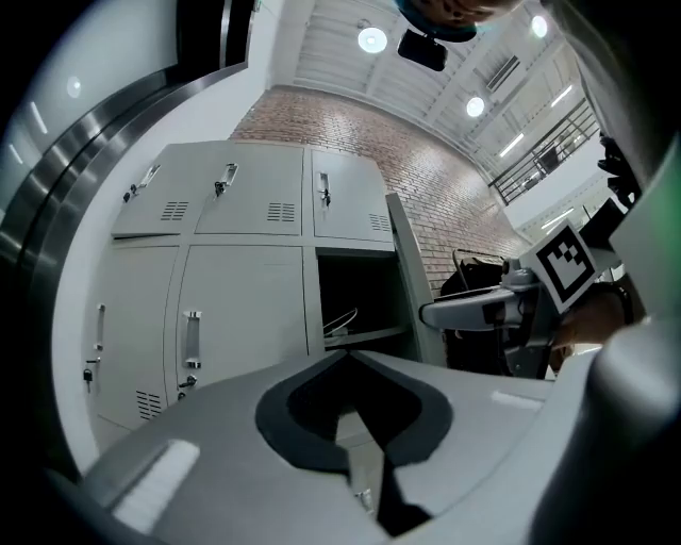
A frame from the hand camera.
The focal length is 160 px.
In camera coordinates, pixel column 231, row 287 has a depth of 0.280 metres.
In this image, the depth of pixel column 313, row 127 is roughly 1.343 metres.
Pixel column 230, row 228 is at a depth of 0.322 metres.
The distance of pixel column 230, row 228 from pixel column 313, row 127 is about 1.734 metres.
